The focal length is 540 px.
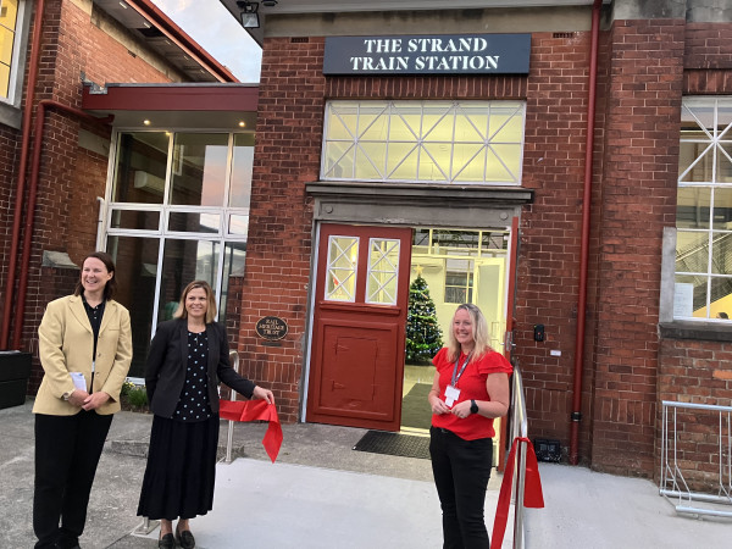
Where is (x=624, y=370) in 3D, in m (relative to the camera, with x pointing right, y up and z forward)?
(2.61, -0.97, 5.42)

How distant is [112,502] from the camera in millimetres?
4160

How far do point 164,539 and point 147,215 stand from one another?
5869 mm

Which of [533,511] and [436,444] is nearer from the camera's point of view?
[436,444]

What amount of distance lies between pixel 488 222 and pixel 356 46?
8.68ft

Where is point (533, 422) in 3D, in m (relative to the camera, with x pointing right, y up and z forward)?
(1.80, -1.59, 5.75)

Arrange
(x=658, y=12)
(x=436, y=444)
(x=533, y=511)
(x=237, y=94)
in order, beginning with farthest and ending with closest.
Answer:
(x=237, y=94) → (x=658, y=12) → (x=533, y=511) → (x=436, y=444)

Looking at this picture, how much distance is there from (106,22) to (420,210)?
19.9ft

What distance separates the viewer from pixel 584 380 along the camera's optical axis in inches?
223

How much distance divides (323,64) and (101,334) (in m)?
4.51

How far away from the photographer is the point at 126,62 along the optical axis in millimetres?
8844

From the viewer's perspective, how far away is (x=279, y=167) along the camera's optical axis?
6602 mm

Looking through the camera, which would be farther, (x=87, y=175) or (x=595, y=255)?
(x=87, y=175)

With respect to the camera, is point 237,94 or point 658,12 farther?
point 237,94

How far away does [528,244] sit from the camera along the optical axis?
5.91 meters

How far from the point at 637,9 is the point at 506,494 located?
5201mm

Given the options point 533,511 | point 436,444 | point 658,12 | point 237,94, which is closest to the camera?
point 436,444

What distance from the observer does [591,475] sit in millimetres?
5305

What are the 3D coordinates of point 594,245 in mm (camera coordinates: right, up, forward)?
(2459, 308, 5754)

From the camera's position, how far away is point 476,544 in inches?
113

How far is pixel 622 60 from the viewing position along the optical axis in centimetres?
565

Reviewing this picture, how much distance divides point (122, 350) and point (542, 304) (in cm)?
423

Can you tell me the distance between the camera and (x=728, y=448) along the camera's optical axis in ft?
16.1
